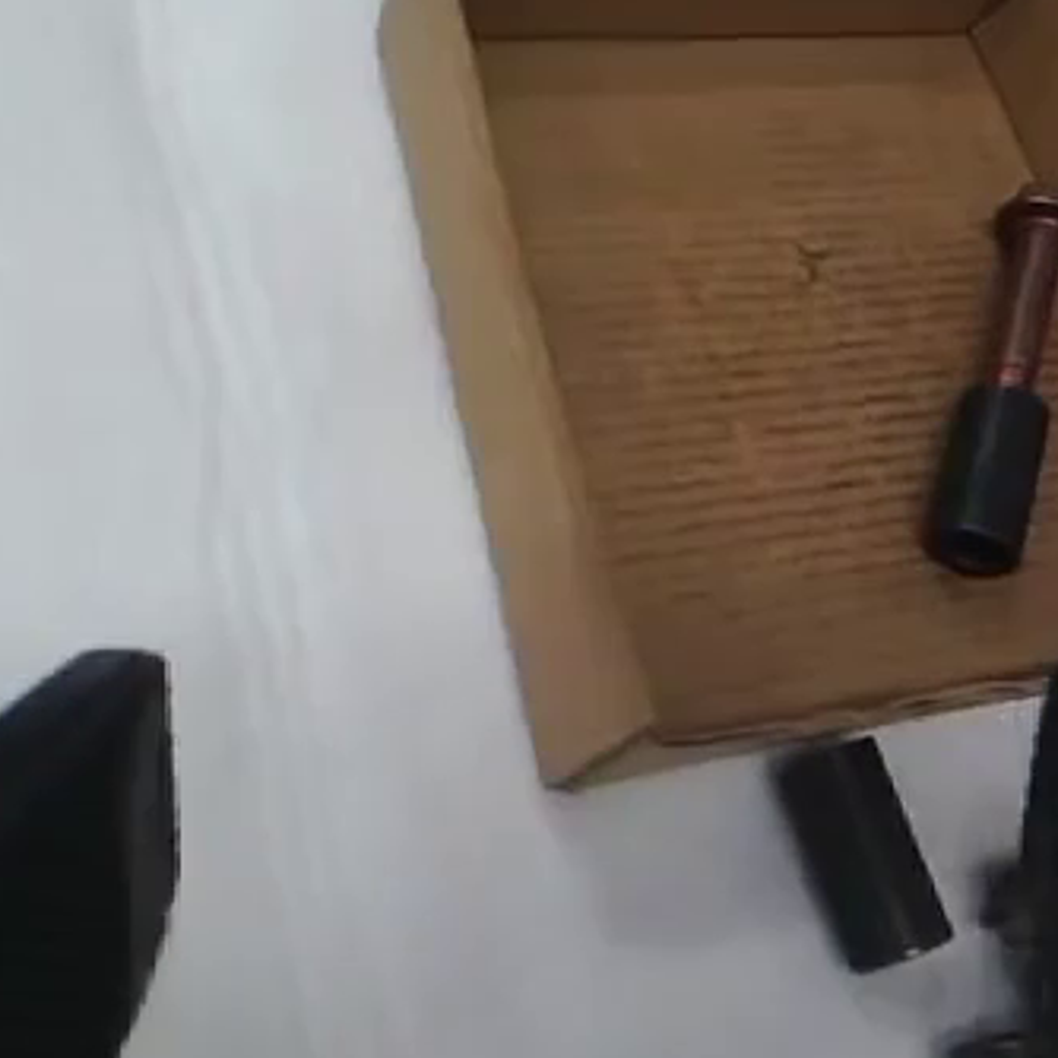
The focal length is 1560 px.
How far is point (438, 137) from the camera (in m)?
0.270
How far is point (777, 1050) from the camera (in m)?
0.249
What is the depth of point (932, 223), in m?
0.334
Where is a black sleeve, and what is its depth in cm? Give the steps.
Position in the image: (996, 407)
Edge pixels: (966, 575), (1007, 387)
Apparent size = √((1007 − 966)² + (575 − 387)²) = 192 px
Actual size ≈ 3.7 cm
Depth = focal length × actual size / apparent size = 1560 × 3.7 / 192 = 30.1 cm
